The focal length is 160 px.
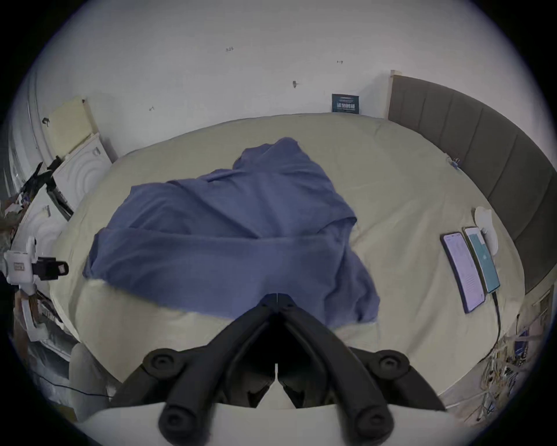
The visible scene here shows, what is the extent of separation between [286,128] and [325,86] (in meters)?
0.50

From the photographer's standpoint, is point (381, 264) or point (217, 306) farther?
point (381, 264)

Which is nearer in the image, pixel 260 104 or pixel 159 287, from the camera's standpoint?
pixel 159 287

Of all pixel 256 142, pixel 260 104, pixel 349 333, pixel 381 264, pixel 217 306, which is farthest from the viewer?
pixel 260 104

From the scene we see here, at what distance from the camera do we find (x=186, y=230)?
27.7cm

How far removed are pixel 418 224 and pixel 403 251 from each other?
81 mm

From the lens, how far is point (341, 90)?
28.51 inches

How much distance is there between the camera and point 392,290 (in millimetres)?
182

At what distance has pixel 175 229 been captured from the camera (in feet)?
0.92

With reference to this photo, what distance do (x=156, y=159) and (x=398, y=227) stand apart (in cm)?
91.7

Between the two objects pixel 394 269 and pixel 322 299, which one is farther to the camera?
pixel 394 269

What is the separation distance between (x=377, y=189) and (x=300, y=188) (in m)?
0.17

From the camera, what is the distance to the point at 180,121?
846mm

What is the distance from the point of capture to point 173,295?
0.20 m

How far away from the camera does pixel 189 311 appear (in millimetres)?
190

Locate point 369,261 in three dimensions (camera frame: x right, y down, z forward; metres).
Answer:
(0.134, 0.056, 0.217)

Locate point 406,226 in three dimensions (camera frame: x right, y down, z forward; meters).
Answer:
(0.234, 0.006, 0.243)

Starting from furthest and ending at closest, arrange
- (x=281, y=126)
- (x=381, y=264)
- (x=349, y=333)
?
(x=281, y=126), (x=381, y=264), (x=349, y=333)

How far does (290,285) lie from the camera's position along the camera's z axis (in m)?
0.18

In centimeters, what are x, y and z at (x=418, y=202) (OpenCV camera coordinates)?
(30.3, -4.4, 27.2)

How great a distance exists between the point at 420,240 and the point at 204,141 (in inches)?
31.35

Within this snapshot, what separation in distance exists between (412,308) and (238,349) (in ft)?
0.78

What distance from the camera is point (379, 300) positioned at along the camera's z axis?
175 mm
